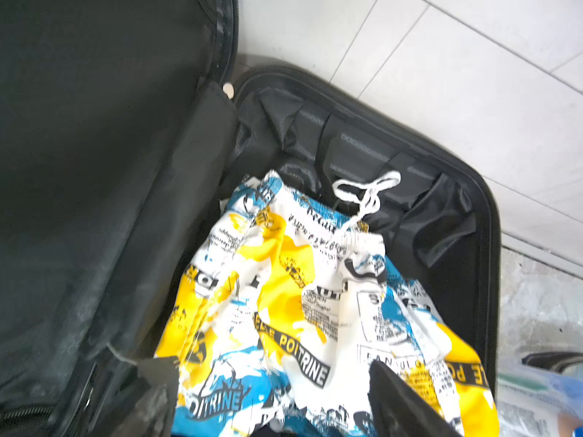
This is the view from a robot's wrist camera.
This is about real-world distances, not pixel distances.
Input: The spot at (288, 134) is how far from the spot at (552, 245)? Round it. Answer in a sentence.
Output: The vector from the spot at (552, 245) to the spot at (288, 134) has a length of 54 centimetres.
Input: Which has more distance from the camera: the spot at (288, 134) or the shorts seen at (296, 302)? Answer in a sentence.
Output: Between the shorts seen at (296, 302) and the spot at (288, 134), the object deeper in the scene is the spot at (288, 134).
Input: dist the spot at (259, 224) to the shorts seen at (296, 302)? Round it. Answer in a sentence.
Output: Going straight from the spot at (259, 224) to the shorts seen at (296, 302) covers 8 centimetres.
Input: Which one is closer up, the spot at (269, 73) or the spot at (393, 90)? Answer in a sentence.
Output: Between the spot at (393, 90) and the spot at (269, 73), the nearer to the camera turns out to be the spot at (269, 73).
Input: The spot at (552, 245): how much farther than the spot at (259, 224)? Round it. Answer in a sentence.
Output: Relative to the spot at (259, 224), the spot at (552, 245) is further back by 26 centimetres.
